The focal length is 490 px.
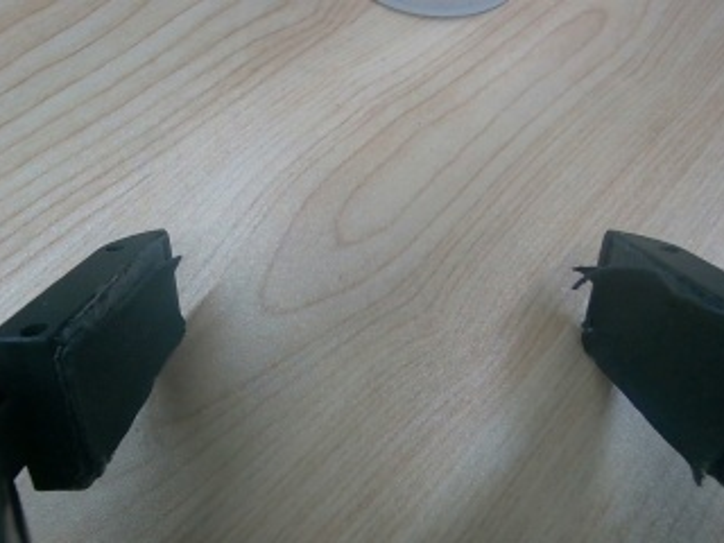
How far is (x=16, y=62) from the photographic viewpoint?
0.129 m

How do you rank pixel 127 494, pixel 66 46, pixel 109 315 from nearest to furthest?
pixel 109 315
pixel 127 494
pixel 66 46

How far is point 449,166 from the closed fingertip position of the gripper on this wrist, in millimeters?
31

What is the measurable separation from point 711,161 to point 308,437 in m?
0.115

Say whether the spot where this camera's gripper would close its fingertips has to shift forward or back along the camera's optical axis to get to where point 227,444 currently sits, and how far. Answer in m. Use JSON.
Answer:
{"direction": "back", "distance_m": 0.020}

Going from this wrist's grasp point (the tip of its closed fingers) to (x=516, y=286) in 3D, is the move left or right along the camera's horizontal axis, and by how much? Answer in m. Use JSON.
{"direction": "right", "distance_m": 0.026}

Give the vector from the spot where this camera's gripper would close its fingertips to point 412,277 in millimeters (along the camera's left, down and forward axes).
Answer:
(-4, -1, -5)

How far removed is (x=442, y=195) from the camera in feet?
0.378

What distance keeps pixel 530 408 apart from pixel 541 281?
27mm

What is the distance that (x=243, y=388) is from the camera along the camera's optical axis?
96 millimetres

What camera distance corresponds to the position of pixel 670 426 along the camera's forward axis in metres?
0.077

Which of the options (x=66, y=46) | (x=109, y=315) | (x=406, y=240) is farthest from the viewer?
(x=66, y=46)

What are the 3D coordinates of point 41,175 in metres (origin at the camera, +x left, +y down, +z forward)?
(0.077, -0.023, 0.115)

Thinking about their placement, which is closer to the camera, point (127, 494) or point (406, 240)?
point (127, 494)

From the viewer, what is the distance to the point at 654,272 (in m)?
0.078

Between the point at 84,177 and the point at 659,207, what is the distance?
136 mm

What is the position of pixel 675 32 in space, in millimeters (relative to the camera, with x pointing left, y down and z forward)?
(-88, -67, 139)

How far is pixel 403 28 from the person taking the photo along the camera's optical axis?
0.449 feet

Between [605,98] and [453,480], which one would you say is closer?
[453,480]

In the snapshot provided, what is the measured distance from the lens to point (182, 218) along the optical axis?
0.111 m

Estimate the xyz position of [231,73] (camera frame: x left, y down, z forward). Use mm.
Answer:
(34, -52, 129)

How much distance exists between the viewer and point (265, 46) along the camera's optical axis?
0.436 ft

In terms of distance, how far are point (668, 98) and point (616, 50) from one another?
1.9 centimetres

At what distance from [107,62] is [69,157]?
31 mm

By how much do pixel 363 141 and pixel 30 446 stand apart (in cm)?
9.1

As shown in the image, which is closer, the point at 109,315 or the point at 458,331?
the point at 109,315

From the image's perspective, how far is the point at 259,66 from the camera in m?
0.130
